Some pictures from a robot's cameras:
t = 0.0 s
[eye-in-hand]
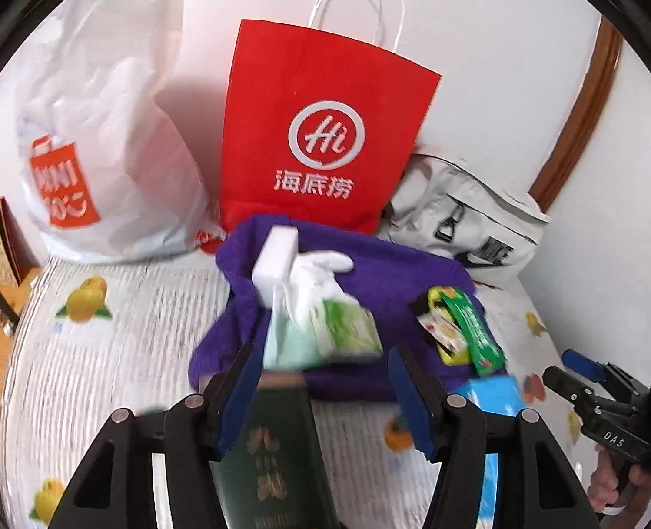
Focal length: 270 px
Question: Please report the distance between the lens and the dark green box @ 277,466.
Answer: Approx. 13.1 cm

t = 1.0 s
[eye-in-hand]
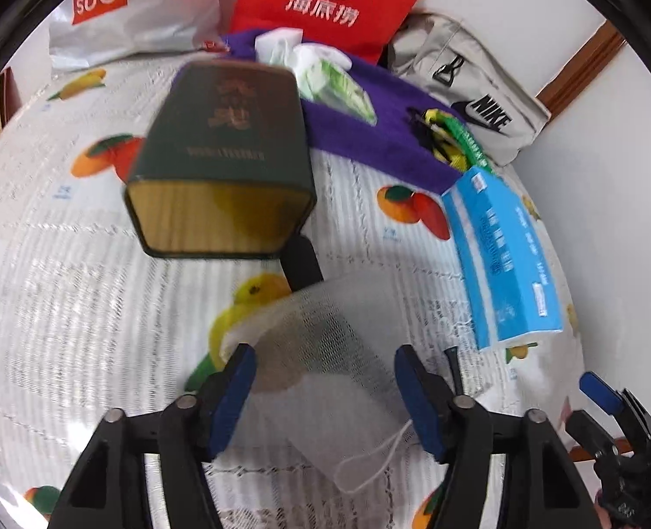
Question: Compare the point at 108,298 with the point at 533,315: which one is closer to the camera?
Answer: The point at 108,298

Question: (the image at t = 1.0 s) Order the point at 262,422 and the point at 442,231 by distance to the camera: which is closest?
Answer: The point at 262,422

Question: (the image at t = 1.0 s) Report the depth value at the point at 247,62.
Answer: Approx. 13.4 cm

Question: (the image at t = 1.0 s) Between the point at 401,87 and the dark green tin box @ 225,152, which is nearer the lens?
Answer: The dark green tin box @ 225,152

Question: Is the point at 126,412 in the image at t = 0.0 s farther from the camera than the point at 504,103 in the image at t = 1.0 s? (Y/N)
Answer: N

